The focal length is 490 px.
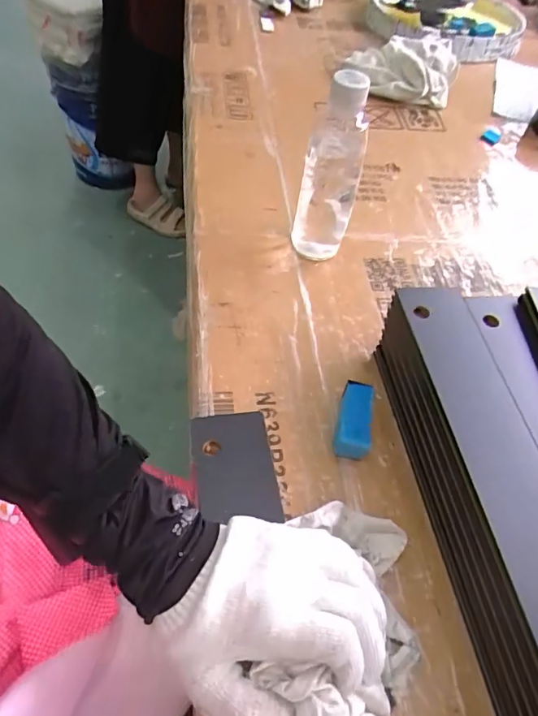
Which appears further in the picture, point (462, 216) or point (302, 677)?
point (462, 216)

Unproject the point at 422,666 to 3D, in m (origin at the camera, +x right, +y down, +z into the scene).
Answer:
(0.102, 0.206, 0.328)

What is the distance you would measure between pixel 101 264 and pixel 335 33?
3.242 ft

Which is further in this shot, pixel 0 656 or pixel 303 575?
pixel 0 656

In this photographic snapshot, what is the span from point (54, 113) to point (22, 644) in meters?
1.58

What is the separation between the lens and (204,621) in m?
0.28

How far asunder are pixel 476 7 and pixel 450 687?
99.7cm

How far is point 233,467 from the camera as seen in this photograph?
1.313 feet

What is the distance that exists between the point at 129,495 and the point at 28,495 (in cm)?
5.6

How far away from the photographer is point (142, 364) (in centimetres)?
144.8

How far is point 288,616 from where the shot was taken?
276 millimetres

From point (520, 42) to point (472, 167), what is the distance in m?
0.34

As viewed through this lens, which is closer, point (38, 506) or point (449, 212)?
point (38, 506)

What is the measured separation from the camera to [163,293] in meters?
1.49

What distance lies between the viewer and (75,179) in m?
1.68

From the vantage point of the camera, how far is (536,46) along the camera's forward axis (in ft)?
2.71

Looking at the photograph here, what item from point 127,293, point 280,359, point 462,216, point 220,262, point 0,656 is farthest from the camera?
point 127,293

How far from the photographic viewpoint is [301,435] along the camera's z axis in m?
0.42

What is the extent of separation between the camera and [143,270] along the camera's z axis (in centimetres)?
151.2

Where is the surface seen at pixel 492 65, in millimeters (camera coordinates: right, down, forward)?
(366, -481, 806)

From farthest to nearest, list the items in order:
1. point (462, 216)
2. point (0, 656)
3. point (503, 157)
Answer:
1. point (503, 157)
2. point (462, 216)
3. point (0, 656)

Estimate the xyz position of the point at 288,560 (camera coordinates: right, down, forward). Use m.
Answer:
(0.012, 0.127, 0.308)

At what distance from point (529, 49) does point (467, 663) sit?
929 mm
